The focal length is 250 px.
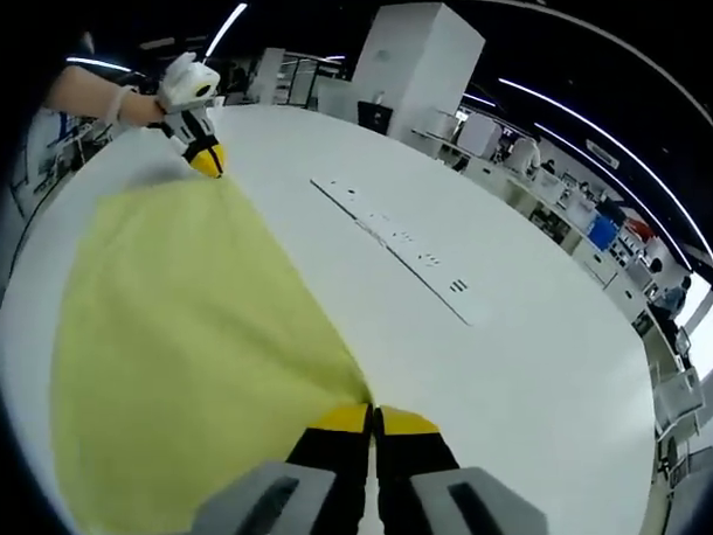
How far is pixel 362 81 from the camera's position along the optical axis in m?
2.419

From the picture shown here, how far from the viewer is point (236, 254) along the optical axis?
0.628 ft

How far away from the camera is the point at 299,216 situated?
268 mm

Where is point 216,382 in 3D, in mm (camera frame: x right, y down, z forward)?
(-78, 61, 109)

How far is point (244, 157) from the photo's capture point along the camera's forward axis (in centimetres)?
39.7

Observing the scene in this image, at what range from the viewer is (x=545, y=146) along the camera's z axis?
4187 mm

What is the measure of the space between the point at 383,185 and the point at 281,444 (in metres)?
0.408

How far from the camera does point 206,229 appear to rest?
0.207 m

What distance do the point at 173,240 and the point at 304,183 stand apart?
0.209 meters

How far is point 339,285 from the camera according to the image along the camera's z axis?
199 millimetres

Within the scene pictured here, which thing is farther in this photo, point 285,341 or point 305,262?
point 305,262

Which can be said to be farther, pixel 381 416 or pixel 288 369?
pixel 288 369

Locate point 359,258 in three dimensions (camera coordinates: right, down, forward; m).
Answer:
(0.003, -0.008, 0.233)

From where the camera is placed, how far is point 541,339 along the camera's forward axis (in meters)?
0.211

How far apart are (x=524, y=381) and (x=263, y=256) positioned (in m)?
0.252

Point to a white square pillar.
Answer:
(417, 63)

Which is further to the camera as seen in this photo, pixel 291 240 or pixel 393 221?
pixel 393 221

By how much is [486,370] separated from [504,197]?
216.3cm
